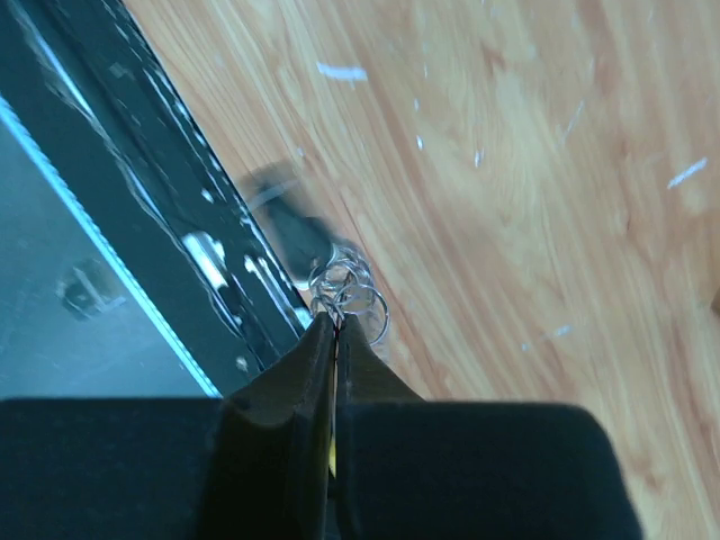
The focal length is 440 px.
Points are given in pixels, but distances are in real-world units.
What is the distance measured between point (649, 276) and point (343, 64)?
0.277 meters

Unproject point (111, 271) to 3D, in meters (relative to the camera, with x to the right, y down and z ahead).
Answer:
(-0.206, 0.004, 0.367)

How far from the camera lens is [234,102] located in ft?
1.016

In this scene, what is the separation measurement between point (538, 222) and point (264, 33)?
23.4 cm

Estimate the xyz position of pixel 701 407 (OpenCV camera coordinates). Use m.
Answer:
(0.296, 0.121, 0.372)

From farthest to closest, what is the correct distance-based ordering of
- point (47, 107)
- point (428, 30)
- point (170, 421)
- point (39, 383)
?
point (39, 383) > point (47, 107) > point (428, 30) > point (170, 421)

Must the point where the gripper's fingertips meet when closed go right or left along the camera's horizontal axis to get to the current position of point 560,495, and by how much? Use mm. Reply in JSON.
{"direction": "right", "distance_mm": 20}

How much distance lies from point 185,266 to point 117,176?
85mm

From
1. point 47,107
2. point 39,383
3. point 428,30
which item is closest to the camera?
point 428,30

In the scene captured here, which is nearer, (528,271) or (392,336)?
(528,271)

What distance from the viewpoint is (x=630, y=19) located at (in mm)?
272

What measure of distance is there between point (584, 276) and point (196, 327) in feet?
1.057

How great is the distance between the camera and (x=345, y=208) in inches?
13.08

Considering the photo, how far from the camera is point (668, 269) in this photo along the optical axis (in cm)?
32.9

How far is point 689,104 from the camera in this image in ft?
0.941

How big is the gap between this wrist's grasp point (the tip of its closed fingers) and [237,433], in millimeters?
111

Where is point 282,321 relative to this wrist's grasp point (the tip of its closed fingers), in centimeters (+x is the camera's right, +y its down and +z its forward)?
(-5.7, 2.6, 22.6)

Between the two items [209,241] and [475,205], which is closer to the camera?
[475,205]

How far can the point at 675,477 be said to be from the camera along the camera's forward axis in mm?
402

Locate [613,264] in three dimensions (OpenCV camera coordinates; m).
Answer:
(0.196, -0.002, 0.332)

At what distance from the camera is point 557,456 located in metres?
0.031

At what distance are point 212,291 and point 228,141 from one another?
12.6 cm

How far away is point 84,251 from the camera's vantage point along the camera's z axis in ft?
1.184

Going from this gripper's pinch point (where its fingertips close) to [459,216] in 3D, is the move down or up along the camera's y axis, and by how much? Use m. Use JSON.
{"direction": "up", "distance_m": 0.058}

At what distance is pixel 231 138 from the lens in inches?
12.57

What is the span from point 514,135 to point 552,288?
124 mm

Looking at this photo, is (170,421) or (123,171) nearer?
(170,421)
